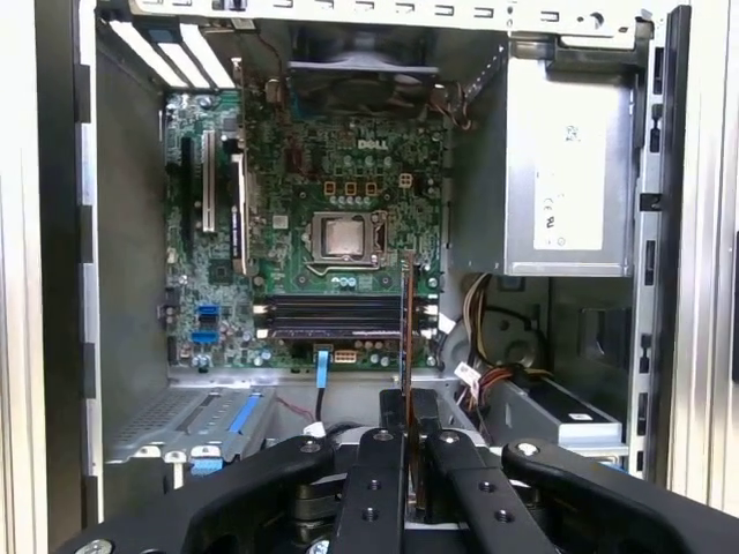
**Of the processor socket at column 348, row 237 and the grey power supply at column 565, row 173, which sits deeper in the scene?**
the processor socket

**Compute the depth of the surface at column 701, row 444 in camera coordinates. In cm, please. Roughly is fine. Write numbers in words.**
twenty-seven centimetres

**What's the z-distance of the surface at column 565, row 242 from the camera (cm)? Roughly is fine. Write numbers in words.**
twenty-eight centimetres

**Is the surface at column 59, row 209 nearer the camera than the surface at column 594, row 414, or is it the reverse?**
the surface at column 59, row 209

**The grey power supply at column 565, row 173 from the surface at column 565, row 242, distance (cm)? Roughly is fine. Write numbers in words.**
four centimetres

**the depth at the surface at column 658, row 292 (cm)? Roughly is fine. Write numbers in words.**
twenty-seven centimetres

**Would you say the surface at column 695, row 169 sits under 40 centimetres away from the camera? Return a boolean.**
true

